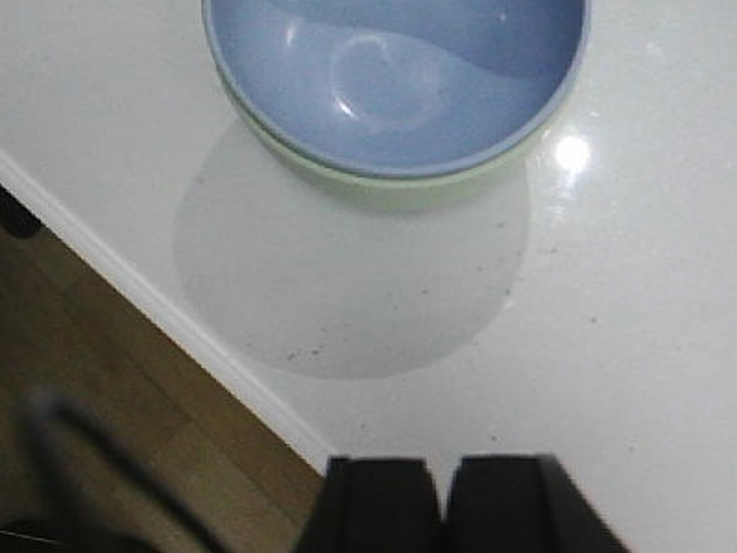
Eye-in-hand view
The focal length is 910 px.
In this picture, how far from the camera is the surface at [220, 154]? 381 millimeters
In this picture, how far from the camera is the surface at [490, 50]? 366 millimeters
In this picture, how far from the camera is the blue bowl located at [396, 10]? 378 millimeters
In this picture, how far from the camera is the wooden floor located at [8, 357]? 1170 millimeters
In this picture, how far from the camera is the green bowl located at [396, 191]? 311 millimeters
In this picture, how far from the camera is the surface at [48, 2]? 414 millimeters
